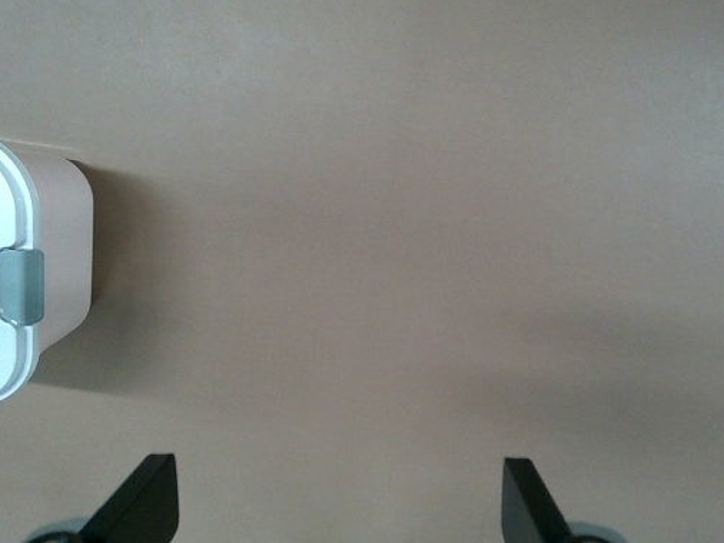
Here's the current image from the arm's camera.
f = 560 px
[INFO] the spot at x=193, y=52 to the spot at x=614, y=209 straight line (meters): 0.458
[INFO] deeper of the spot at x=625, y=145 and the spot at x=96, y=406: spot at x=96, y=406
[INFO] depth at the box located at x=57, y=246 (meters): 0.514
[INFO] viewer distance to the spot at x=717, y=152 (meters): 0.536
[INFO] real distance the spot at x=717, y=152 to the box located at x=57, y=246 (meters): 0.641
